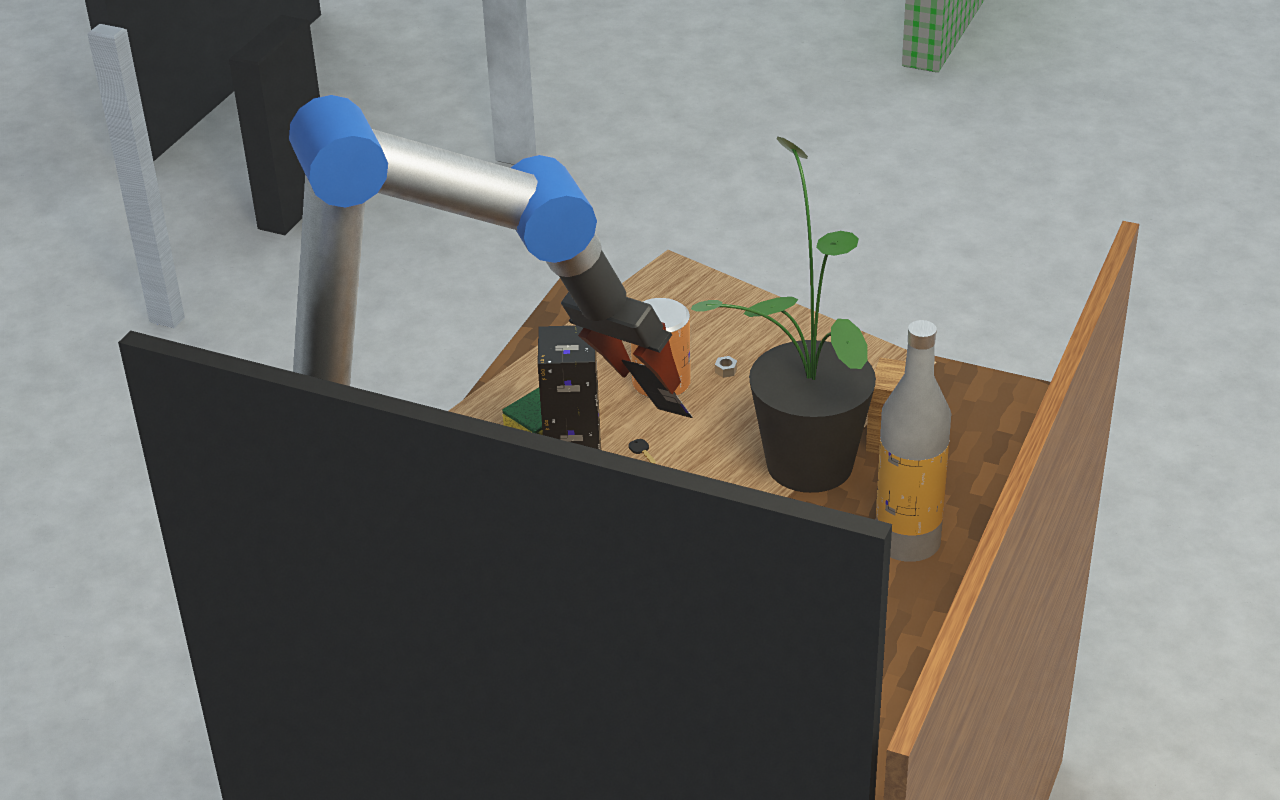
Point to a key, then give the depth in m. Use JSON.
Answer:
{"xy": [641, 448], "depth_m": 2.518}

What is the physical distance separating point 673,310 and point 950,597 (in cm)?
51.7

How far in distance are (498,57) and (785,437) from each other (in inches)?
79.14

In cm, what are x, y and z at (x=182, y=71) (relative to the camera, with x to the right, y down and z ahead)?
(-98.0, -70.3, 442.6)

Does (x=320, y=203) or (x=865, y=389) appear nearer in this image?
(x=320, y=203)

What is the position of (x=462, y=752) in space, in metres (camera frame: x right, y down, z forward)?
(-0.176, 0.350, 2.054)

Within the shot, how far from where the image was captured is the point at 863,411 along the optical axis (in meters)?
2.387

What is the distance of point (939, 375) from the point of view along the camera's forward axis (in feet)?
8.614

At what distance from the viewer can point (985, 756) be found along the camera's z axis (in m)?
2.245

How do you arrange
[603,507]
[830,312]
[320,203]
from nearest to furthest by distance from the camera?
[603,507], [320,203], [830,312]

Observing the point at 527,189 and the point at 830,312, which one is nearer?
the point at 527,189

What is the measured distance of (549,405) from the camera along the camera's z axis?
2.384 m

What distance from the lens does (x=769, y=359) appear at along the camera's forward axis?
8.000 ft

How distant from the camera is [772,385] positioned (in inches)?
94.44

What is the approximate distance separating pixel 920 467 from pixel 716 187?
2068mm

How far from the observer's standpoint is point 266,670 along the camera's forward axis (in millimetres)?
2107

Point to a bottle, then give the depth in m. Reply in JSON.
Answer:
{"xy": [914, 452], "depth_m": 2.255}

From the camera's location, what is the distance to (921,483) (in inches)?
89.86

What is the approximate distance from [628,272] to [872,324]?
0.496 m
